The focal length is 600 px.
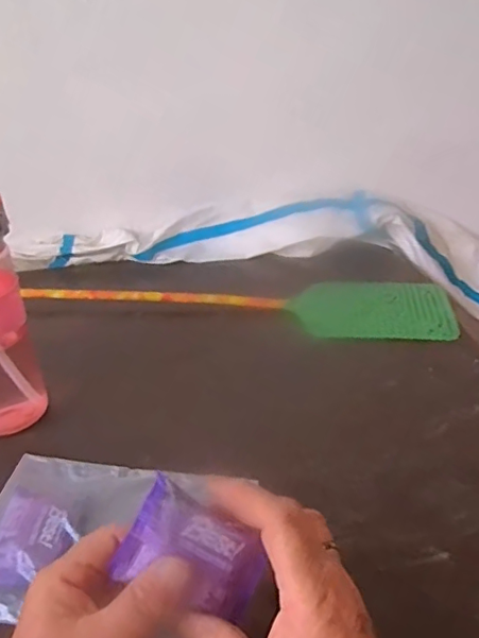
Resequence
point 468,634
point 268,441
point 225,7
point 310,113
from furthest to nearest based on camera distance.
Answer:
point 310,113
point 225,7
point 268,441
point 468,634

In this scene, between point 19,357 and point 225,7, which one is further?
point 225,7

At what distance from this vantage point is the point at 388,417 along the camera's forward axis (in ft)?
1.780

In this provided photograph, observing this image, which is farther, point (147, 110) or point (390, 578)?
point (147, 110)

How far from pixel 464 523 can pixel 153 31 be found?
671 millimetres

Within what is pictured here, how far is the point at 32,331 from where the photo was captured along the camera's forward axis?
2.111 ft

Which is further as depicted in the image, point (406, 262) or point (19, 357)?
point (406, 262)

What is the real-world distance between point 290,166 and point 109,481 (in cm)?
57.1

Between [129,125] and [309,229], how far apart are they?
0.290m

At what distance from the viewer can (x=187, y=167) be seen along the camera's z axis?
853 millimetres

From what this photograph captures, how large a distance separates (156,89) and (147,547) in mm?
649

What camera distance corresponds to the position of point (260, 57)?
809 millimetres

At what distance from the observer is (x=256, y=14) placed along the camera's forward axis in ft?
2.568

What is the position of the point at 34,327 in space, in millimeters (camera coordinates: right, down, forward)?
(-232, 9, 654)

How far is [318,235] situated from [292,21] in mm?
284

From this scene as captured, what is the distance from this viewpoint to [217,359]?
63.8cm

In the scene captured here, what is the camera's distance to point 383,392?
0.572 m

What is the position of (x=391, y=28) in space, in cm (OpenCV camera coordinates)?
(20.4, -39.6, 82.7)

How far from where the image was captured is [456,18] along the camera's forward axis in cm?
83.8

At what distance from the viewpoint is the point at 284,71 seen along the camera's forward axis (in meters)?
0.819

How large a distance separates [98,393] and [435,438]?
0.309m

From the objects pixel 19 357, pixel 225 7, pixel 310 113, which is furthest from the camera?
pixel 310 113

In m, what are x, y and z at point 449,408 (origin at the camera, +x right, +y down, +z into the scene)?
(0.180, 0.076, 0.542)
